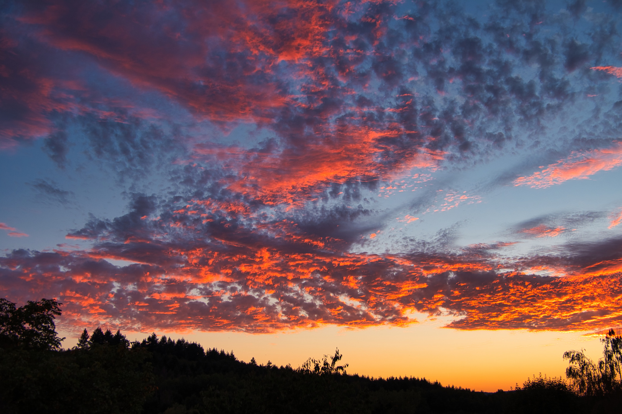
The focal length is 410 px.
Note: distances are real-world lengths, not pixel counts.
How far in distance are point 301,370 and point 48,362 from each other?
14355 millimetres

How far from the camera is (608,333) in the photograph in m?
43.0

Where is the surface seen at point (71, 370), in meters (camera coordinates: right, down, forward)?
(-12.90, 8.84, 22.17)

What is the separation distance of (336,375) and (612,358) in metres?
32.9

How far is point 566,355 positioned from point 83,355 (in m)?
46.7

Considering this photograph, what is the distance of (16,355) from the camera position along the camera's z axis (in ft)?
73.0

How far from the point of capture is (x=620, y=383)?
3969 cm

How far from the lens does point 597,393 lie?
39.9 metres

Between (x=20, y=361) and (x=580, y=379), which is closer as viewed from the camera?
(x=20, y=361)

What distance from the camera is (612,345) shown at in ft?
137

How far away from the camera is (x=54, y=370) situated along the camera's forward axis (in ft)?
70.0

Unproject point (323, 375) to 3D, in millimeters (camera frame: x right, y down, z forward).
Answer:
(774, 10461, 25516)

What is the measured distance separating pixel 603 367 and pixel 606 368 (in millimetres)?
257

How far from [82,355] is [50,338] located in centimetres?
246

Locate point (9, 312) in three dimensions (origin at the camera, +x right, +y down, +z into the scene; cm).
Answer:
(-2026, 707, 2761)

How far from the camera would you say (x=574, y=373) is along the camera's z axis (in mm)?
42500

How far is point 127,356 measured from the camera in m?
28.5

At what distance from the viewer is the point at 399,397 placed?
225ft

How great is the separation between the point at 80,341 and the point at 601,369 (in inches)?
1915
